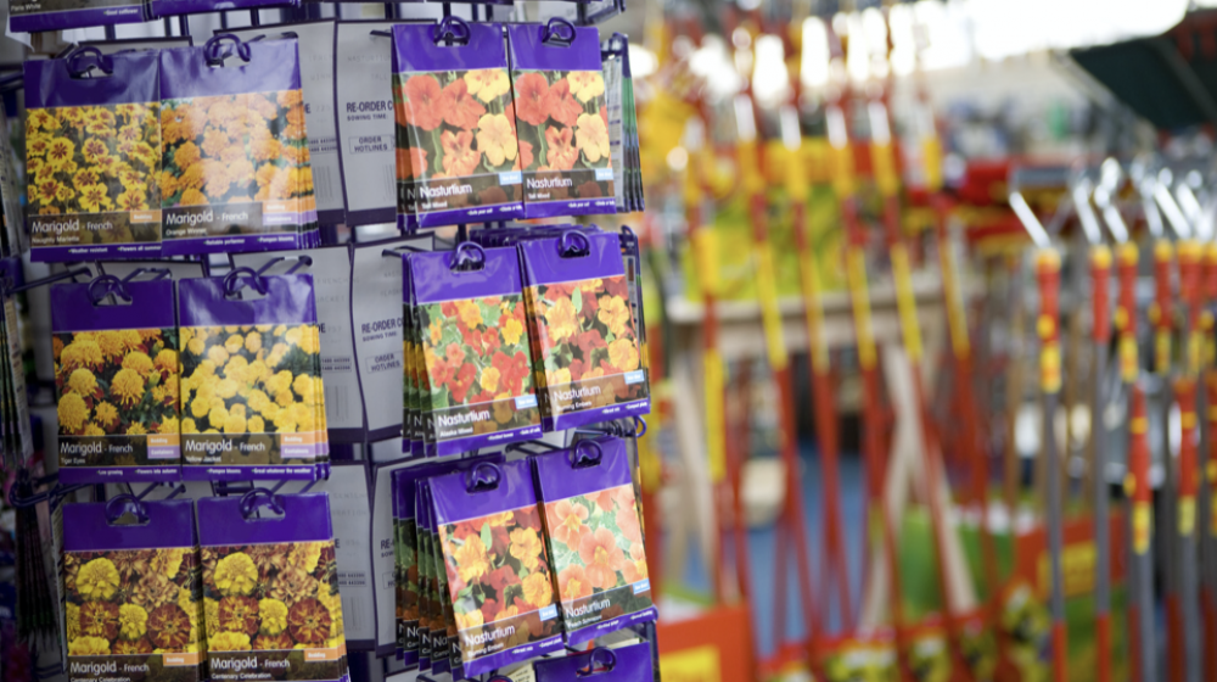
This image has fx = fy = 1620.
Tell me the distance from the camera to the seed packet located at 234,149.
(A) 117.1 centimetres (B) 67.3 centimetres (C) 203.7 centimetres (D) 354.2 centimetres
(A) 117.1 centimetres
Checking: how far is the seed packet located at 234,149 from the spot at 465,516?
(A) 50.9 centimetres (B) 12.1 centimetres (C) 19.5 centimetres (D) 31.5 centimetres
(D) 31.5 centimetres
the spot at 465,516 further than 80 centimetres from cam
(A) No (B) Yes
(B) Yes
how far away is the spot at 492,182 from the camera in this shot
(A) 225.2 centimetres (B) 120.0 centimetres
(B) 120.0 centimetres
